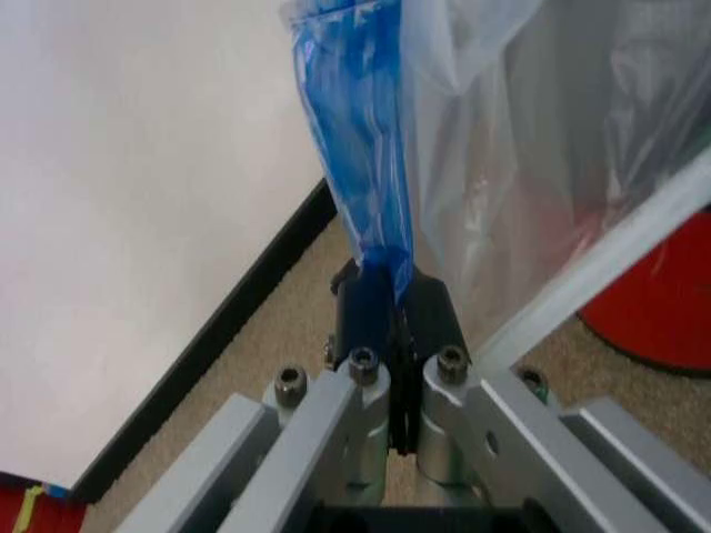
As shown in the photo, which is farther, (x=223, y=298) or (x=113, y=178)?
(x=223, y=298)

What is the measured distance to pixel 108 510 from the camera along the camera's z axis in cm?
62.5

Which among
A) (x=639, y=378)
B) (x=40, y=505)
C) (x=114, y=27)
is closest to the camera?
(x=639, y=378)

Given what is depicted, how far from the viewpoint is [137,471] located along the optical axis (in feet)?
2.027

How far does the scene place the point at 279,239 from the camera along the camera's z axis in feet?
1.807

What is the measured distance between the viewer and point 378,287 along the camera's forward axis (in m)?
0.118

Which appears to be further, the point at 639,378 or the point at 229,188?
the point at 229,188

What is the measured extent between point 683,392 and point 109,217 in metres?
0.596

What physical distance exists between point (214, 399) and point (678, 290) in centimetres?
57.2

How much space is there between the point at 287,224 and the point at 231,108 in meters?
0.151

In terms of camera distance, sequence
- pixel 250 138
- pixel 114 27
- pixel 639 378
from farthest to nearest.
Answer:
1. pixel 250 138
2. pixel 114 27
3. pixel 639 378

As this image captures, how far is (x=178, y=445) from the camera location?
0.576 meters

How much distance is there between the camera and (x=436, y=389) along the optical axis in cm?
9.0

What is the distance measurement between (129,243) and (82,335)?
13.6 centimetres

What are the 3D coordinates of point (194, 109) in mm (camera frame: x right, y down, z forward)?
(-194, -147, 432)

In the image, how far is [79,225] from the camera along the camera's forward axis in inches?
17.44

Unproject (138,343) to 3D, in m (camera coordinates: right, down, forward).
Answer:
(-0.333, 0.084, 0.547)

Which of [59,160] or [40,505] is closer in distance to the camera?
[59,160]

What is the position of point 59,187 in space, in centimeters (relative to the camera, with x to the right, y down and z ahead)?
(-34.8, -7.4, 41.6)

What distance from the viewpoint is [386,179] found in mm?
121

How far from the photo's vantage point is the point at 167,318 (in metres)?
0.545

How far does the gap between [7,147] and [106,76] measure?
0.392 ft

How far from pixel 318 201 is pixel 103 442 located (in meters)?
0.486
